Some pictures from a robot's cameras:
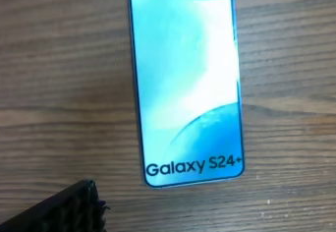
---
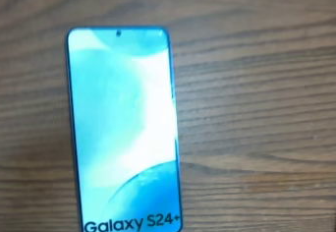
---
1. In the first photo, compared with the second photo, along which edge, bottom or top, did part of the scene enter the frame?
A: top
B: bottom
B
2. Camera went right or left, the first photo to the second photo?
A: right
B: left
A
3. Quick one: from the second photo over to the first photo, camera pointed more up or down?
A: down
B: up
A
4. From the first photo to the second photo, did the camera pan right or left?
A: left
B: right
B
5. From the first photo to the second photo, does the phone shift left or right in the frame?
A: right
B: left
B
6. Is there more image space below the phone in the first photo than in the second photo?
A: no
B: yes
B
